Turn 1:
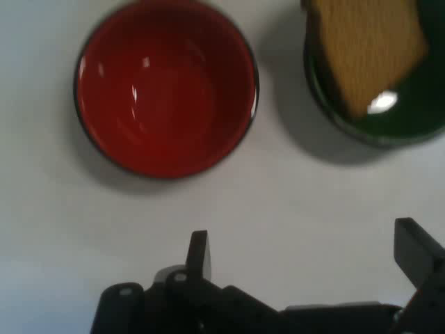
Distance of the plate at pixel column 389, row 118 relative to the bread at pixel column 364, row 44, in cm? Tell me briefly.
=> Just about 7.6 cm.
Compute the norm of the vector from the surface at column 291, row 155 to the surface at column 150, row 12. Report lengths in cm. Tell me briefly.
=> approx 17.6 cm
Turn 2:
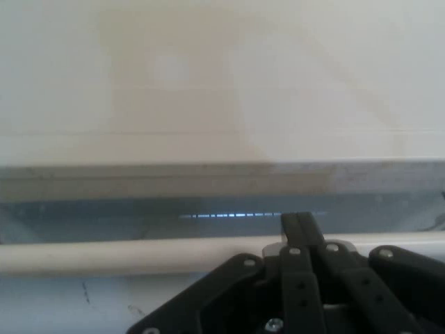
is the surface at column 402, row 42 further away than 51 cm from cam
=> no
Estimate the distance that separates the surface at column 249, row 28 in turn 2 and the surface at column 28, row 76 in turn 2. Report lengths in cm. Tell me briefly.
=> 15.1 cm
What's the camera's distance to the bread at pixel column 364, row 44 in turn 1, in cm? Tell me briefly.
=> Somewhere near 34.3 cm.
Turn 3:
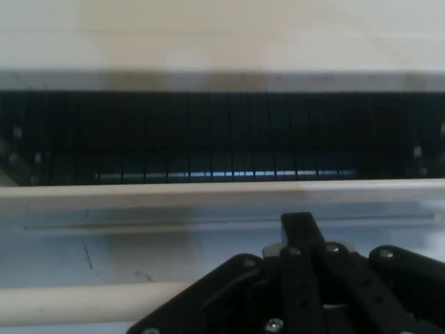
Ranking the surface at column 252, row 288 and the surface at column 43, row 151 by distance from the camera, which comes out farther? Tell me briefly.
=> Farther: the surface at column 43, row 151
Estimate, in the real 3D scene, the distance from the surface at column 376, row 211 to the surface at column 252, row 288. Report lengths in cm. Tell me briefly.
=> I'd say 38.9 cm.
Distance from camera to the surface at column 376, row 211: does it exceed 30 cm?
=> yes
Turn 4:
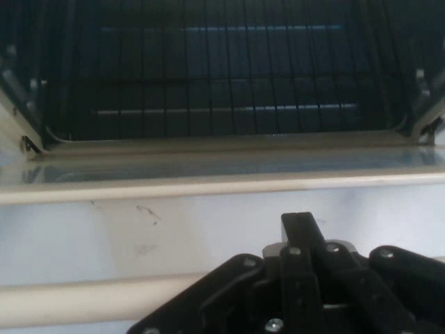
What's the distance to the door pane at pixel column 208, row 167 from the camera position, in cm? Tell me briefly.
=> 42.3 cm, roughly.
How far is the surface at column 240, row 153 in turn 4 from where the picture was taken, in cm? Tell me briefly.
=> Approximately 44.1 cm.
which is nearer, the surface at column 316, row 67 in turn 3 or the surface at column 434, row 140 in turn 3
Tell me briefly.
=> It looks like the surface at column 316, row 67 in turn 3 is nearer.
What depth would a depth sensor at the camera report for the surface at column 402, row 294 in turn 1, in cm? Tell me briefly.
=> About 38.8 cm from the camera.
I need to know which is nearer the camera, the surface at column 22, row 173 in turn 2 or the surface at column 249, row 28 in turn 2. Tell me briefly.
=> The surface at column 22, row 173 in turn 2 is closer to the camera.
